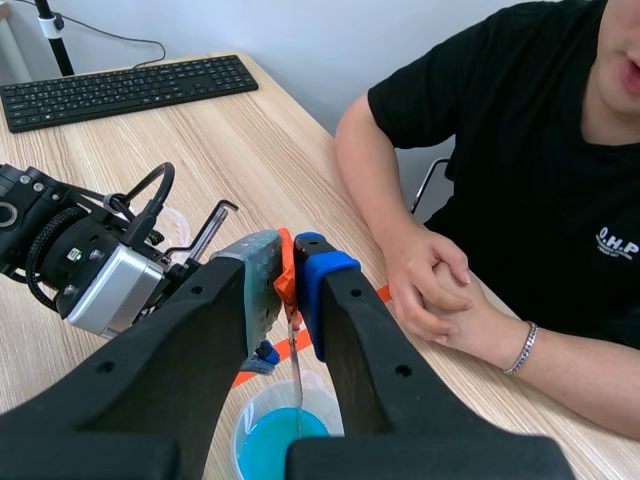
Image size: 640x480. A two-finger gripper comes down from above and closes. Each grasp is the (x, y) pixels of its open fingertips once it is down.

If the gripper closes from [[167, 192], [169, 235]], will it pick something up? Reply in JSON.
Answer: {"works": false, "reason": "finger_hits_object"}

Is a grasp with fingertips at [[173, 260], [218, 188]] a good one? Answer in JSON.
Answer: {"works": false, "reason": "slips"}

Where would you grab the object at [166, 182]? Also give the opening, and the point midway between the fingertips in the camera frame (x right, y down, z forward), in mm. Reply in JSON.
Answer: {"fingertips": [[141, 252], [189, 181]], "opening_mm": 66, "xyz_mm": [-102, -16, 253]}

